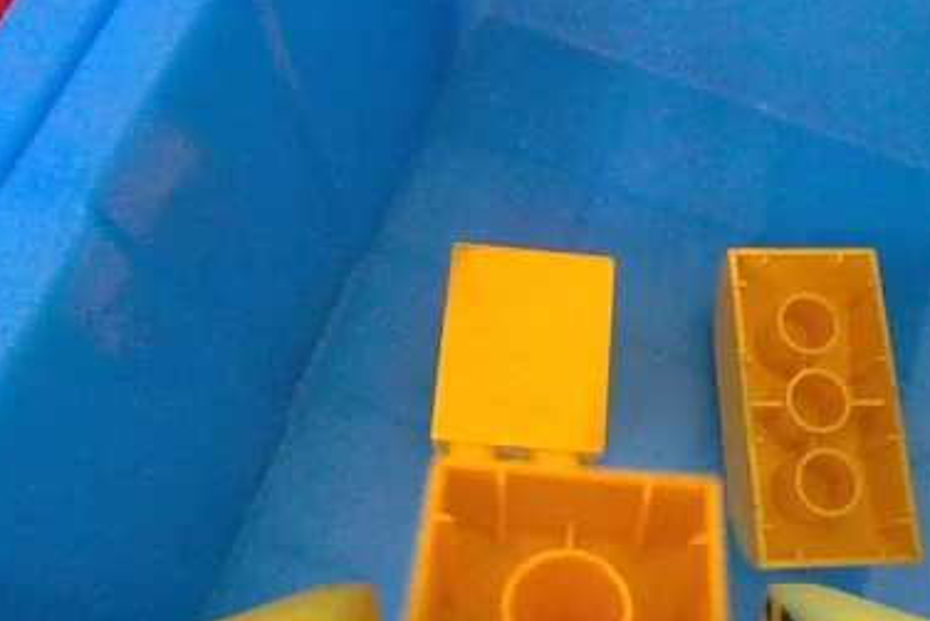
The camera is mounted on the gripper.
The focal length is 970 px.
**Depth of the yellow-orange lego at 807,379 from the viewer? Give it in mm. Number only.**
193

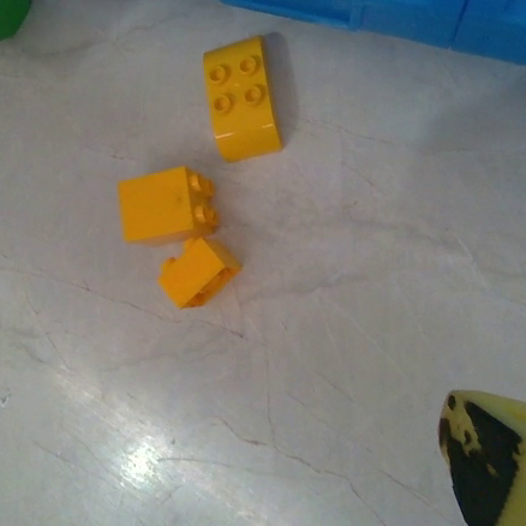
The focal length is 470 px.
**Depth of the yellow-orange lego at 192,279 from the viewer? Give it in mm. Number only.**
225

